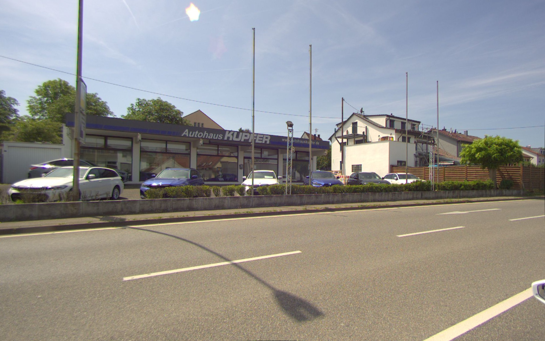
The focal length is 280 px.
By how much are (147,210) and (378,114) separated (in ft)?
118

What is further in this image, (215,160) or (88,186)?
(215,160)

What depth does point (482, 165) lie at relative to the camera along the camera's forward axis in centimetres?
2138

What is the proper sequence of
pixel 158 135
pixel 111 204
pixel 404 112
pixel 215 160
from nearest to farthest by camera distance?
pixel 111 204
pixel 404 112
pixel 158 135
pixel 215 160

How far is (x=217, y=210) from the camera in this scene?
9.25 m

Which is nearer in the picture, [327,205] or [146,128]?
[327,205]

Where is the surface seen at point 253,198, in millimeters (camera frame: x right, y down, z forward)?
(-826, 994, 11009)

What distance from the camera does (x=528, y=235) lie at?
6920 millimetres

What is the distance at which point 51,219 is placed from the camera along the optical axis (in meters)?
7.35

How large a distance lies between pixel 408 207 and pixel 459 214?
85.2 inches

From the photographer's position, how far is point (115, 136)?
19265mm

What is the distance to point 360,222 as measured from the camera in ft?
27.1

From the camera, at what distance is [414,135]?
41.3 meters

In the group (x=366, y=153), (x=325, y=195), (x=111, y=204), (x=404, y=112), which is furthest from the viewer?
(x=366, y=153)

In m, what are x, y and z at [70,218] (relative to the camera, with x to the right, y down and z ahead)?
(-5.47, 1.18, 7.49)

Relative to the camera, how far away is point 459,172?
2471 centimetres

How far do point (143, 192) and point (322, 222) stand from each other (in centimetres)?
600

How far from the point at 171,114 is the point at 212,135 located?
2721 centimetres

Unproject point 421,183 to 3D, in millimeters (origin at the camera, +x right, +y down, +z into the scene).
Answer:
(8699, 636, 16539)

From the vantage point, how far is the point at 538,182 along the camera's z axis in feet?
75.3

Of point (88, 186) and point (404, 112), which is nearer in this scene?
point (88, 186)

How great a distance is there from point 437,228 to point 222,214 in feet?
20.2

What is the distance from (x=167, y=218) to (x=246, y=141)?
14.6 m
